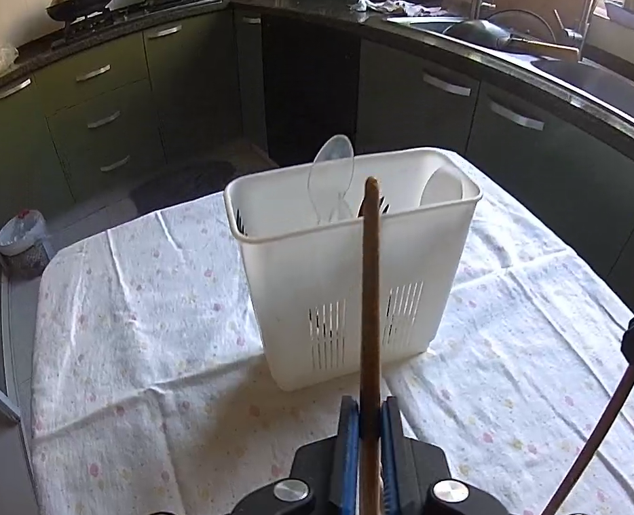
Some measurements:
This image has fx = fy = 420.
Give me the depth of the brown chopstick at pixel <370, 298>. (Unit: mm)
about 117 mm
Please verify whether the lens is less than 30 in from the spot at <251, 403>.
yep
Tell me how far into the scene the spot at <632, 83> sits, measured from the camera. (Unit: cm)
about 80.0 cm
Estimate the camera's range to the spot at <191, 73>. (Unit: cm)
about 167.8 cm
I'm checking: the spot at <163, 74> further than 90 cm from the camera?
yep
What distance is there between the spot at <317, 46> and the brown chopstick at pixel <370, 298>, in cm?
about 127.3 cm
